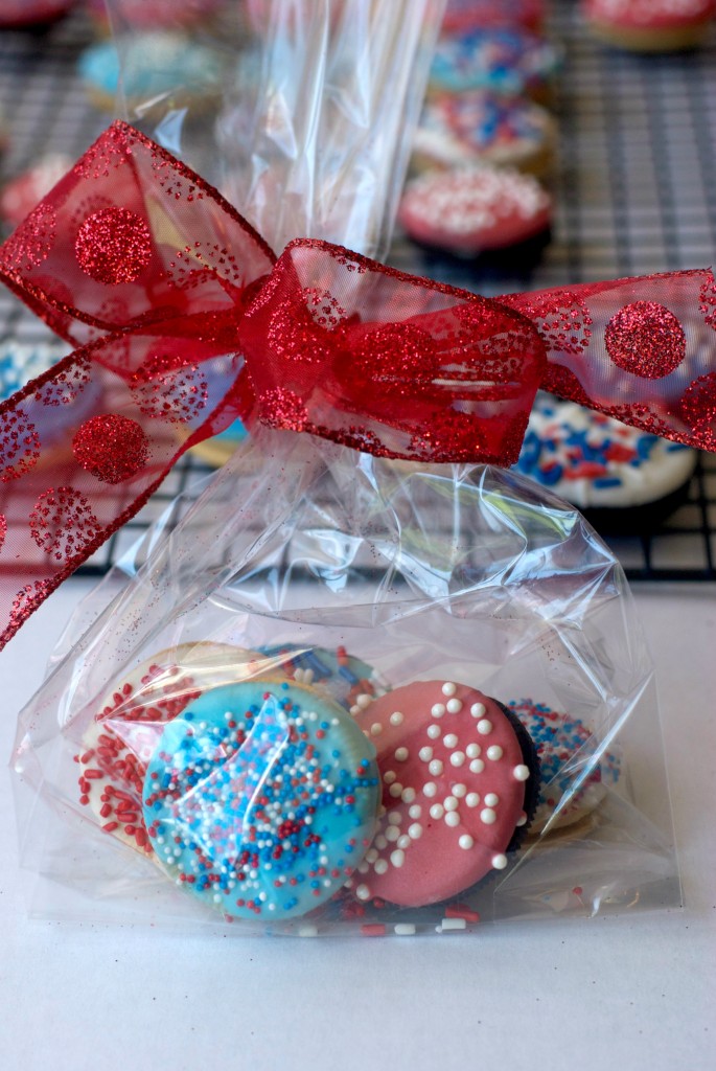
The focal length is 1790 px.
Prompt: With the gripper opened to 10 inches, will the clear plastic wrapper at column 346, row 721 fit between the fingers? Write 1 for yes and 0 for no.
Response: 1

Prompt: With the gripper opened to 0.7 inches, will the red and blue sprinkled cookie at column 261, row 799 fit between the fingers? Write 1 for yes and 0 for no.
Response: 0

Prompt: please estimate depth for the red and blue sprinkled cookie at column 261, row 799
Tell me briefly.
Response: Close to 13.1 inches.

Prompt: For my depth test, please say which of the white frosted cookie at column 600, row 458 and the clear plastic wrapper at column 346, row 721 is the farther object. Answer in a sentence.
Response: The white frosted cookie is the more distant one.

